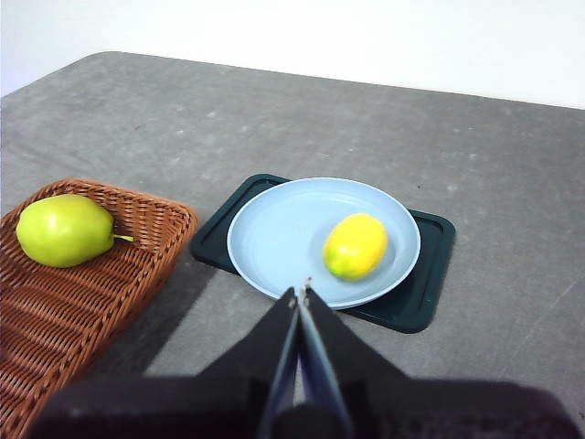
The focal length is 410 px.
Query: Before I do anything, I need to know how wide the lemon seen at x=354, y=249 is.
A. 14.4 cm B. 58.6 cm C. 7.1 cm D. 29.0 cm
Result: C
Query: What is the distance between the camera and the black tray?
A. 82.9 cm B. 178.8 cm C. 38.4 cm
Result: C
